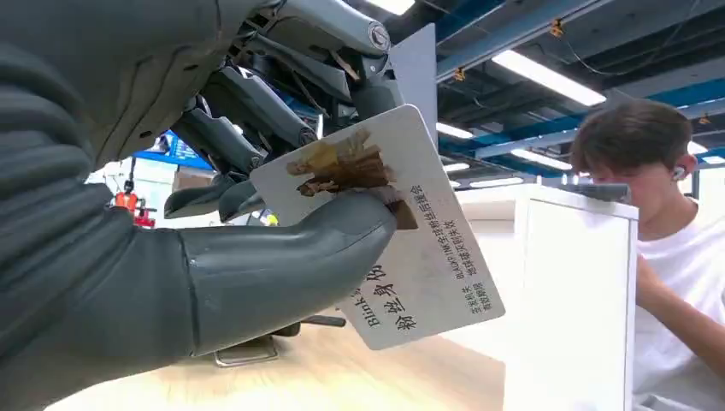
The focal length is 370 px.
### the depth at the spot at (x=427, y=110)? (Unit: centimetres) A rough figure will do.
Roughly 56cm.

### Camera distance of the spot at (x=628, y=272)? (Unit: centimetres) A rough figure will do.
Maybe 44cm.

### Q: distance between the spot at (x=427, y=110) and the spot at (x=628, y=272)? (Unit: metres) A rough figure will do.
About 0.34m, straight-line.

